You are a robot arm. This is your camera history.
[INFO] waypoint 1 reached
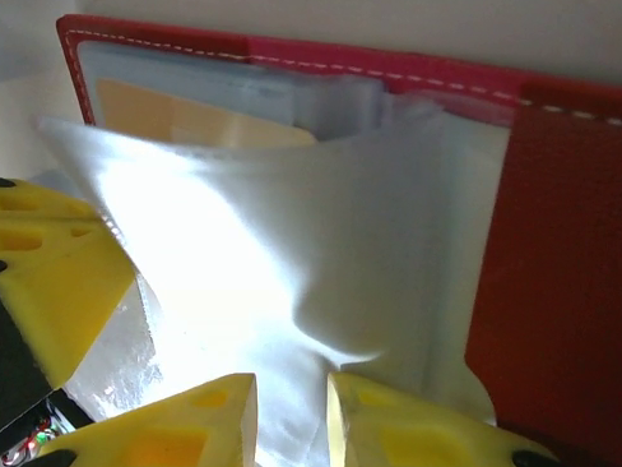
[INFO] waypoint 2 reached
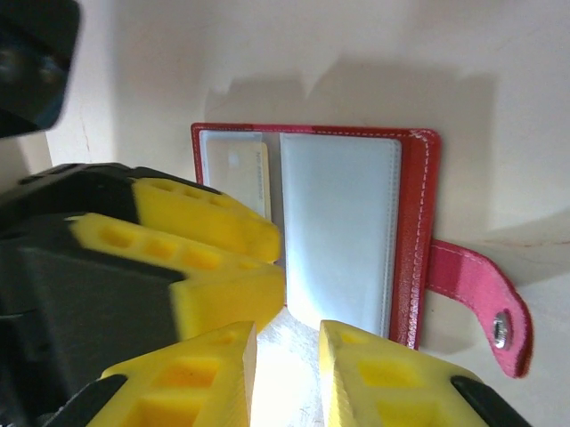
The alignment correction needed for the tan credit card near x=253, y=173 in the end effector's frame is eighteen millimetres left and seven millimetres up.
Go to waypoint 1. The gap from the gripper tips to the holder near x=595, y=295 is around fifty-six millimetres.
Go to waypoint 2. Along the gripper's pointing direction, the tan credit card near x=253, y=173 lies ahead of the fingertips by one hundred seven millimetres.
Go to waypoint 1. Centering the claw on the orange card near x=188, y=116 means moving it nineteen millimetres left and forty-eight millimetres up.
